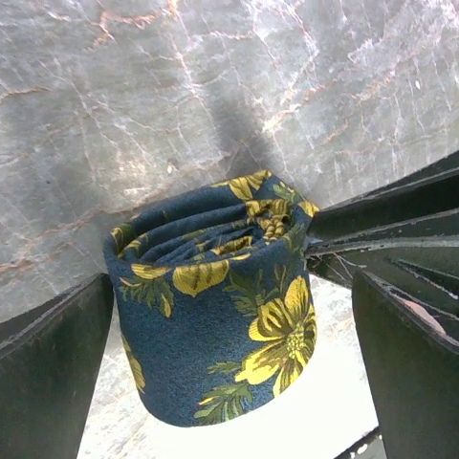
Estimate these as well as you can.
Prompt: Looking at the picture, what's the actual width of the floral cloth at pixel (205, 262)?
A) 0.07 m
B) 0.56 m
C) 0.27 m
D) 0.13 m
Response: A)

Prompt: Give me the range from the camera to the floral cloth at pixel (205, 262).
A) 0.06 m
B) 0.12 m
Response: B)

